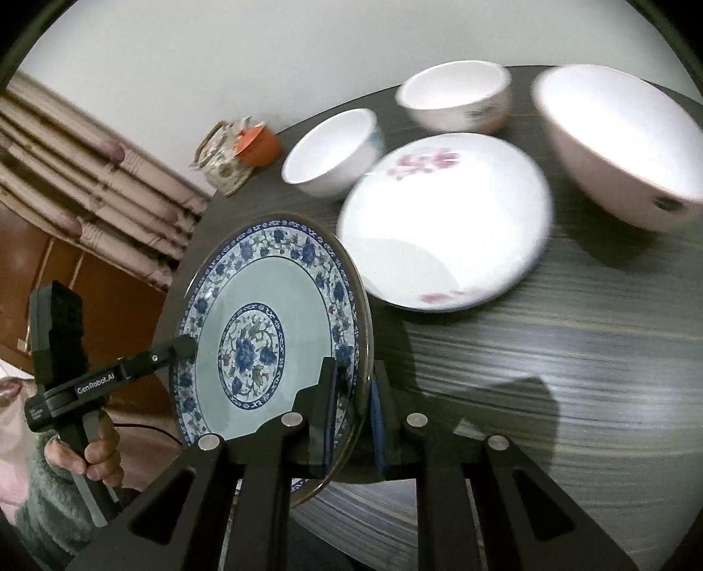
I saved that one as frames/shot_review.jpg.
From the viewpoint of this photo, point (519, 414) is 12.7 centimeters away.
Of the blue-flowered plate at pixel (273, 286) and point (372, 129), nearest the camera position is the blue-flowered plate at pixel (273, 286).
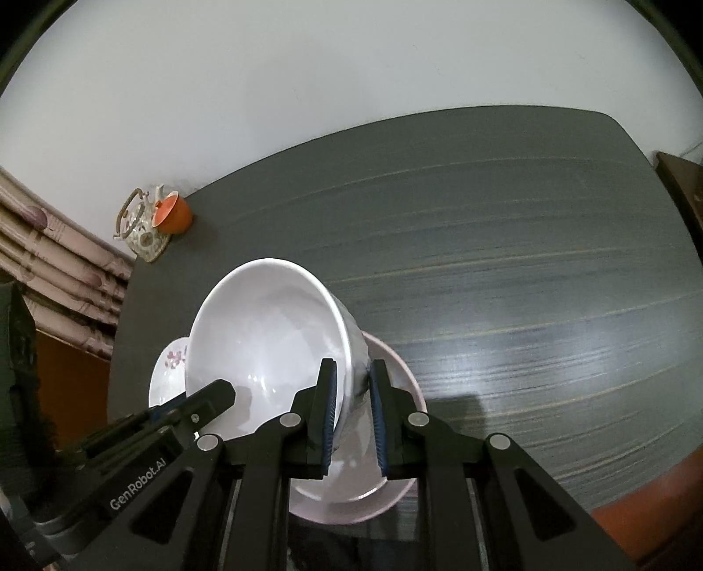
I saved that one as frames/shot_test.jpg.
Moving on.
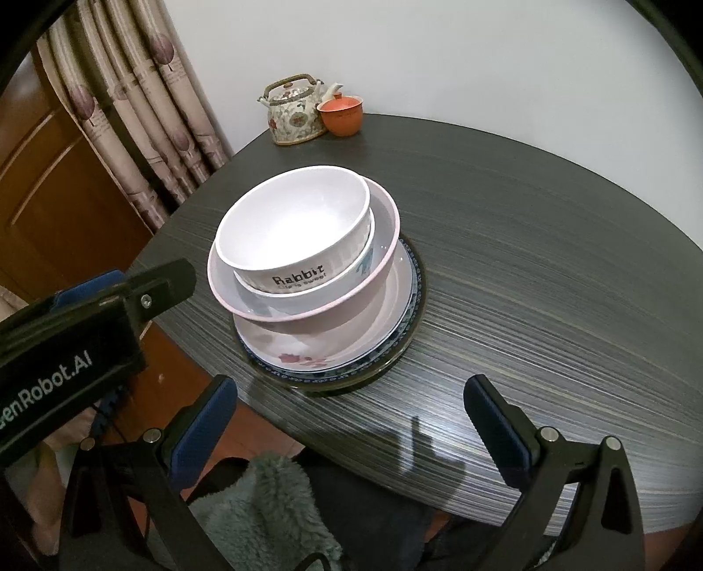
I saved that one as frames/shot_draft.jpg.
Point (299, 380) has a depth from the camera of 19.9 centimeters.
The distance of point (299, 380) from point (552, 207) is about 38.5 centimeters.
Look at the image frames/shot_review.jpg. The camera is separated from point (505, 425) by 12.9 centimeters.
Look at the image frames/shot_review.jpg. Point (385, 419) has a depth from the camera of 7.8 centimeters.
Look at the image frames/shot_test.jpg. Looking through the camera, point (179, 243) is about 46.8 centimeters away.
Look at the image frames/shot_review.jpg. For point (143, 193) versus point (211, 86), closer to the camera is point (211, 86).
